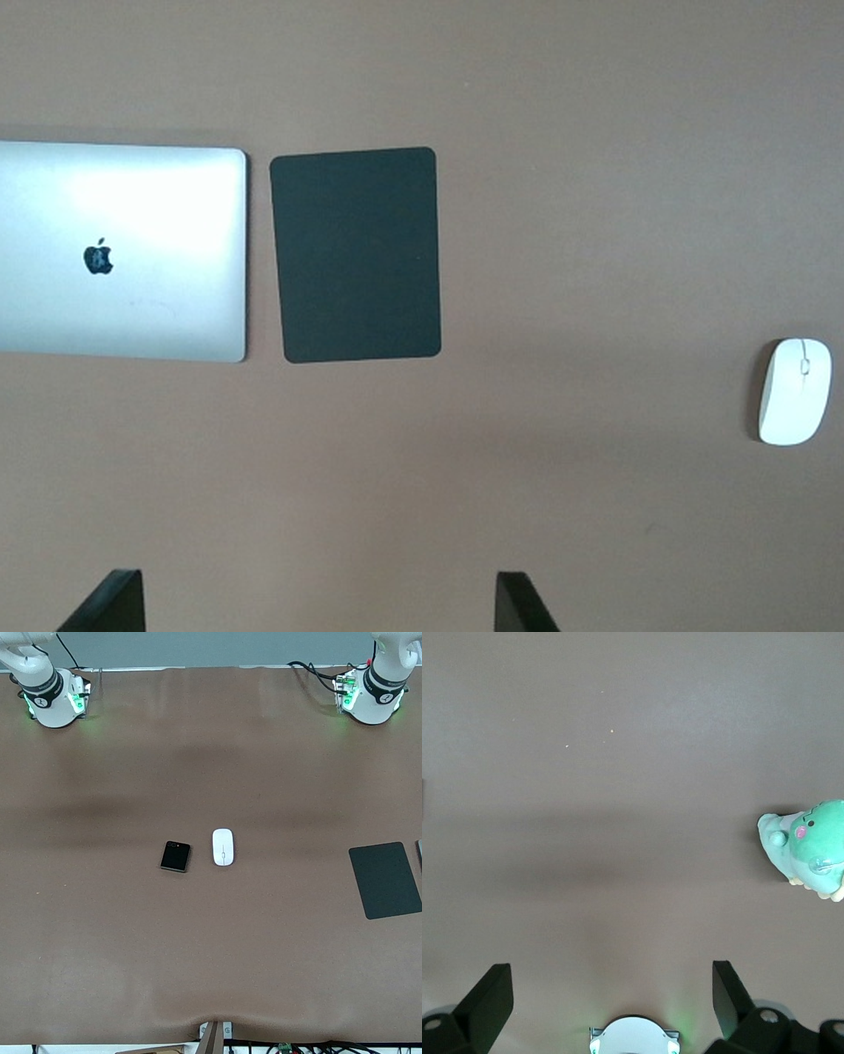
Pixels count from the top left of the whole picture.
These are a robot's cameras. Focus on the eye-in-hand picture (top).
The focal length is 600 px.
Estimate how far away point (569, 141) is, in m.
0.579
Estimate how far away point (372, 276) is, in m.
0.609
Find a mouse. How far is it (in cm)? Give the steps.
Pixel: (796, 394)
Endpoints: (785, 446), (806, 340)
Apparent span = √((806 - 785)² + (446 - 340)²) = 108 px
Actual span ≈ 11.2 cm
Distance from the camera = focal length · actual span / apparent span = 600 · 11.2 / 108 = 62.2 cm
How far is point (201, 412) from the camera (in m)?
0.645
